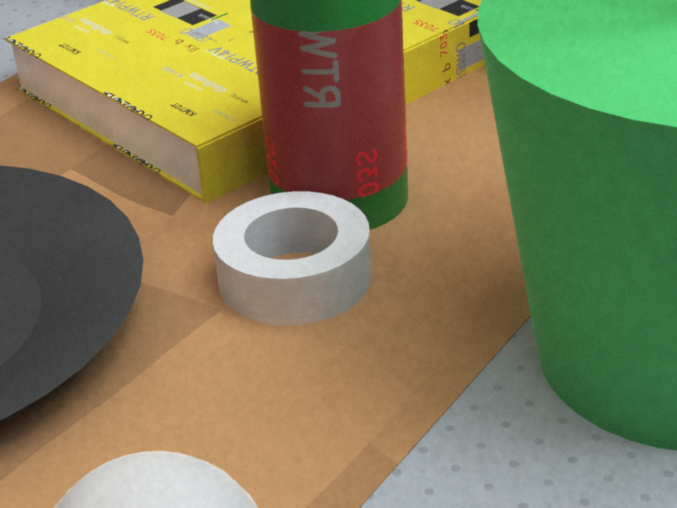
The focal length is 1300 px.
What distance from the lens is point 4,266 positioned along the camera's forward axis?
46.2 centimetres

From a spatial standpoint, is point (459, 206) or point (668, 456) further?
point (459, 206)

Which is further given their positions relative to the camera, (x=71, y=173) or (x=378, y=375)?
(x=71, y=173)

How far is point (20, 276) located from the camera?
456 millimetres

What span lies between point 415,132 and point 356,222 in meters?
0.099

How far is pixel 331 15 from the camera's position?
0.424m

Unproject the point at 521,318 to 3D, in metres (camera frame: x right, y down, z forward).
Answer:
(0.060, 0.021, 0.425)

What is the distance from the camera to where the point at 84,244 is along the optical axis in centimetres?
45.5

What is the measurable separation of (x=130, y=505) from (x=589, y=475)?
0.140m

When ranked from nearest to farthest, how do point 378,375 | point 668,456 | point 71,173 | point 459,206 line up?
point 668,456 < point 378,375 < point 459,206 < point 71,173

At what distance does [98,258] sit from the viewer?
446 mm

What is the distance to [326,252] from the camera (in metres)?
0.430

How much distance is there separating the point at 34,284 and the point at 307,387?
0.112 m

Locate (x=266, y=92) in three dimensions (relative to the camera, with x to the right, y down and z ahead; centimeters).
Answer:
(-2.5, -5.6, 45.4)

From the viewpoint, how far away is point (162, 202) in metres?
0.499

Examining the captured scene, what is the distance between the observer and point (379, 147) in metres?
0.458

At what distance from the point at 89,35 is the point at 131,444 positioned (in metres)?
0.242

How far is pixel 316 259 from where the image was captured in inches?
16.80

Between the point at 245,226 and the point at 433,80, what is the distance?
14.8 centimetres

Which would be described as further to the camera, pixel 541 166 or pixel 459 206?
pixel 459 206

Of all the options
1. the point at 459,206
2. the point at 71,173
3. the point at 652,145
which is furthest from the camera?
the point at 71,173

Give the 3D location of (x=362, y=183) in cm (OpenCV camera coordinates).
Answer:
(0.9, -2.5, 46.2)

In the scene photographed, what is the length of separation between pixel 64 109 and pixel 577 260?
291mm
